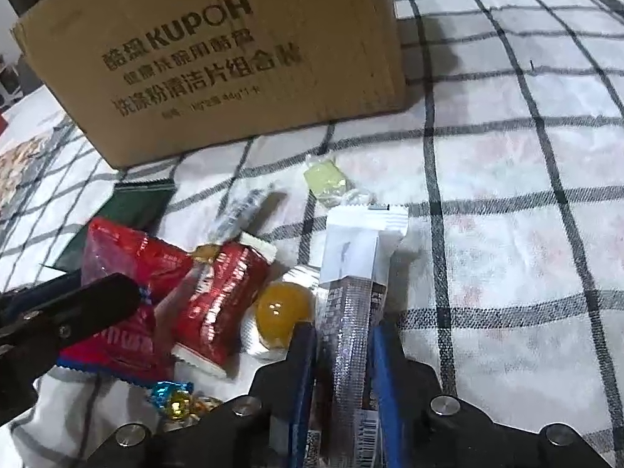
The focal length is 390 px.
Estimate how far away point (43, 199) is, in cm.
30.4
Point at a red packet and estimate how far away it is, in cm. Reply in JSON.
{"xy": [123, 349], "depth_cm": 14.0}
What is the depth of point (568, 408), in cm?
10.6
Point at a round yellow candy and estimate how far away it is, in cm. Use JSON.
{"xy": [283, 303], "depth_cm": 14.8}
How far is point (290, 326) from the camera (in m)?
0.14
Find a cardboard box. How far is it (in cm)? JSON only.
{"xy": [242, 14], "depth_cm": 16.7}
